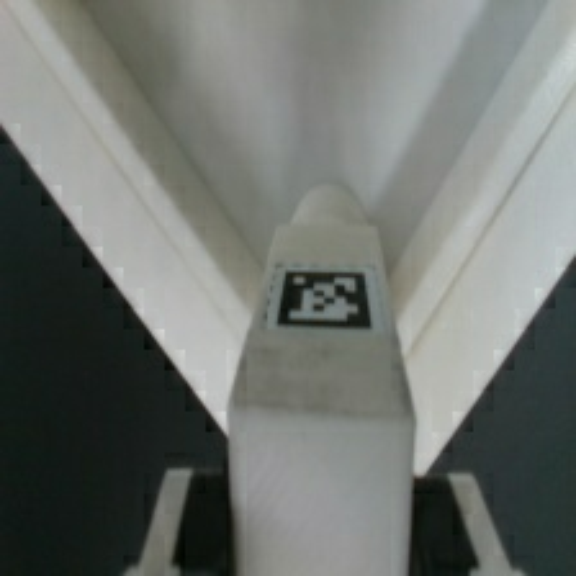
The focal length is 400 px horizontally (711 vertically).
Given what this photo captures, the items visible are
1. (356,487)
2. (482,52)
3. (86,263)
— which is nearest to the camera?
(356,487)

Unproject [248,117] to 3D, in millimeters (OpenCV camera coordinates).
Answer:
(-16, -34, 147)

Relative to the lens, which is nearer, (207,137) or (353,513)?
(353,513)

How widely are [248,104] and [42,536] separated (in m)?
0.16

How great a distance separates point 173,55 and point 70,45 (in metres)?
0.03

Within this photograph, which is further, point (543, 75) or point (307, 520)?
point (543, 75)

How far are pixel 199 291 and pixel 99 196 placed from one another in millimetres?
36

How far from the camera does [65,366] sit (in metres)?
0.18

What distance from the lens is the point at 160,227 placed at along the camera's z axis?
131 millimetres

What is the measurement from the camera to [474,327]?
0.12 metres

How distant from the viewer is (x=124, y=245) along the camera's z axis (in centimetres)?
13.3

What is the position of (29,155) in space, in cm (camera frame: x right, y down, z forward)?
(-8.5, -2.3, 13.1)

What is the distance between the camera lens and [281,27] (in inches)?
5.53

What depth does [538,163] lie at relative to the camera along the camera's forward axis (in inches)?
4.42

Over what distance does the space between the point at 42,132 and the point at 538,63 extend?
0.15 meters

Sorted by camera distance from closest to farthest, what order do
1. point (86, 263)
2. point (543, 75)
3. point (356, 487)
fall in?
point (356, 487) < point (543, 75) < point (86, 263)

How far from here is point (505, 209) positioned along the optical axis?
4.56 inches

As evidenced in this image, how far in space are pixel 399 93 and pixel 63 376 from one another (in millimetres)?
158

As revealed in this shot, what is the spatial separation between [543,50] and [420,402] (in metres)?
0.07

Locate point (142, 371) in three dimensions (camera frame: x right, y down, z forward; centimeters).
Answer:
(-6.5, 2.2, 17.7)

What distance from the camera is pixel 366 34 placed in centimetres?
13.7

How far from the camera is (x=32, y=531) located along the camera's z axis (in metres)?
0.20

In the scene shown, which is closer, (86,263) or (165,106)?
(165,106)
